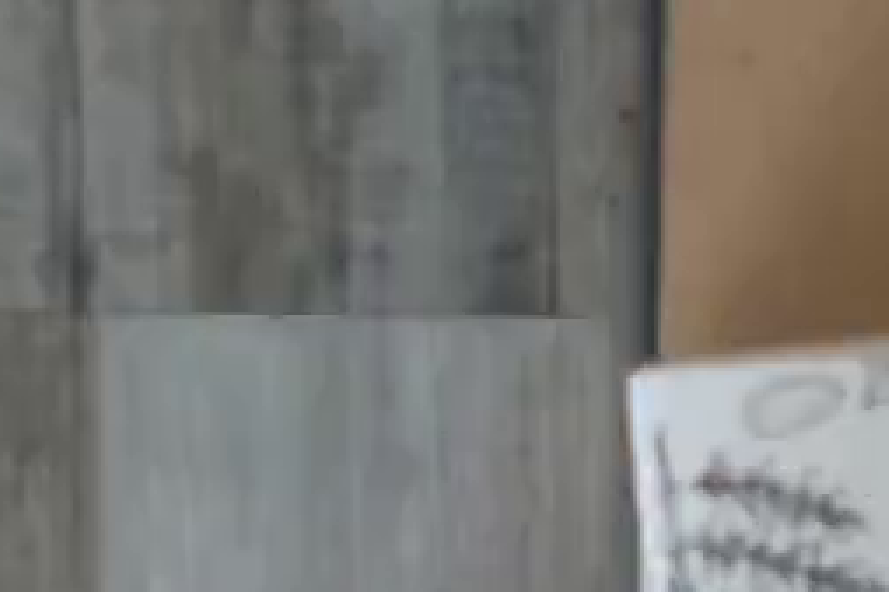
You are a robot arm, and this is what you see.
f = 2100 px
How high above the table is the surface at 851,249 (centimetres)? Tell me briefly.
The surface at 851,249 is 0.0 cm above the table.
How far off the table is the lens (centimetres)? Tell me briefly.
The camera is 30.8 cm above the table.
